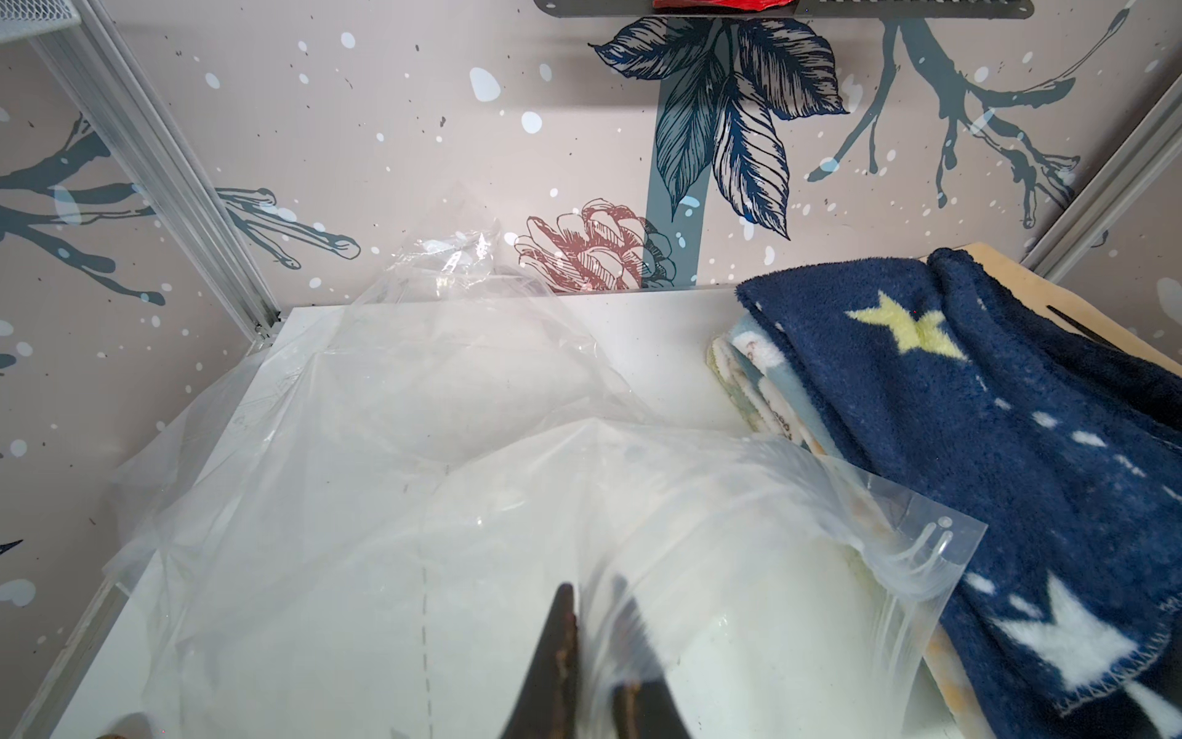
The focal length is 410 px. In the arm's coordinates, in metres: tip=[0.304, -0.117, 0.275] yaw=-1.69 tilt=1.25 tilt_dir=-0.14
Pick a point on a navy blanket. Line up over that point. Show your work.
Navy blanket: pixel (982, 406)
Going straight down, the gripper lands at: (573, 732)
Error right in the image ≈ 0.262 m
Error up in the image ≈ 0.137 m
Image right, in the arm's axes = (cos(yaw), sin(yaw)) = (cos(-1.69), sin(-1.69)) = (-0.119, -0.993)
Image up, in the arm's axes = (-sin(yaw), cos(yaw)) = (0.993, -0.119)
Move = error right * image right + error up * image up = 0.262 * (-0.119, -0.993) + 0.137 * (0.993, -0.119) = (0.105, -0.276) m
New position = tip + move = (0.304, -0.117) + (0.105, -0.276) = (0.409, -0.393) m
Distance to move = sqrt(0.105^2 + (-0.276)^2) = 0.295 m
Lined up already (within 0.02 m)? 0.295 >= 0.02, so no
